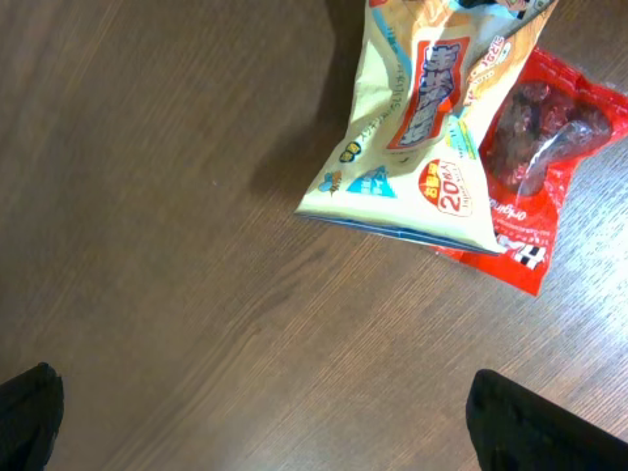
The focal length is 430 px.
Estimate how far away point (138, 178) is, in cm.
40.0
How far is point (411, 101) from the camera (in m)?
0.30
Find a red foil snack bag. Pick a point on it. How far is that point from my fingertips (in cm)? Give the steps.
Where the fingertips would meet: at (262, 390), depth ≈ 9.5 cm
Red foil snack bag: at (564, 115), depth ≈ 28.2 cm
Forward = object depth − fingertip depth = 28.2 − 9.5 = 18.7 cm
Right of the fingertips ≈ 20.2 cm
Down from the fingertips ≈ -11.4 cm
Straight-line distance = √(forward² + right² + down²) = √(18.7² + 20.2² + (-11.4)²) = 29.8 cm
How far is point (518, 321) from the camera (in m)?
0.35
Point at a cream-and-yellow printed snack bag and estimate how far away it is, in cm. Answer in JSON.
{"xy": [399, 187], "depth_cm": 27.3}
